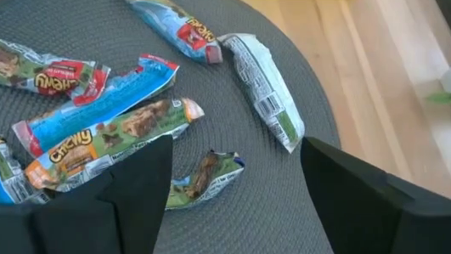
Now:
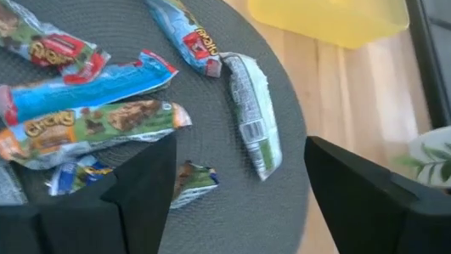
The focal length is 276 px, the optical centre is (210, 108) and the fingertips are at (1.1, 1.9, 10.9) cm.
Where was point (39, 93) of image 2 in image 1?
[54, 120]
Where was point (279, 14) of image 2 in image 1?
out of view
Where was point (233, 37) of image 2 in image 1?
[226, 19]
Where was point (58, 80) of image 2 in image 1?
[68, 104]
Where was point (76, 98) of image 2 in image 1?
[88, 116]
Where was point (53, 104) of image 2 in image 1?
[69, 127]
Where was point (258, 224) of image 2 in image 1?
[296, 197]
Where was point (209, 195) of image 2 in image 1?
[239, 179]
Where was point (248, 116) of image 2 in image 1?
[260, 93]
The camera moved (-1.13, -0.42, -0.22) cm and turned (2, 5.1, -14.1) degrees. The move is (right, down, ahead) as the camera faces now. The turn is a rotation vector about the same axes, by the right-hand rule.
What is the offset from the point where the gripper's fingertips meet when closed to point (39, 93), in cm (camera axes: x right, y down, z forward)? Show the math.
Same point in image 1: (54, 120)
Lens distortion: small
With the camera's turn undone = (54, 120) rotated by (-2, -5.1, 14.1) degrees = (21, 87)
Parallax in x = 21 − 39 = -18 px
Pixels from centre = 21 − 210 = -189 px
Depth = (focal length × move right − pixels from centre × move ahead) / parallax = (276 × (-1.13) − (-189) × (-0.22)) / (-18) = (-311.88 − 41.58) / (-18) = -353.46 / (-18) = 19.6 cm
Right of the camera = (x − centre x) × depth / focal length = (39 − 210) × 19.6 / 276 = -12.1 cm
Down from the camera = (y − centre y) × depth / focal length = (93 − 108) × 19.6 / 276 = -1.1 cm
From the fingertips = (right, down, depth) − fingertips = (-12.1, -1.1, 19.6) − (1.1, 1.9, 10.9) = (-13.2, -3.0, 8.7) cm
Between the fingers? no
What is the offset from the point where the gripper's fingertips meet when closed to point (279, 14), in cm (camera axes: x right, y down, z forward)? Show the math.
Same point in image 1: out of view, so can't triangulate
Depth ≈ 31.0 cm
Right of the camera = (x − centre x) × depth / focal length = (279 − 210) × 31.0 / 276 = 7.8 cm
Down from the camera = (y − centre y) × depth / focal length = (14 − 108) × 31.0 / 276 = -10.6 cm
From the fingertips = (right, down, depth) − fingertips = (7.8, -10.6, 31.0) − (1.1, 1.9, 10.9) = (6.7, -12.5, 20.1) cm
Between the fingers? no
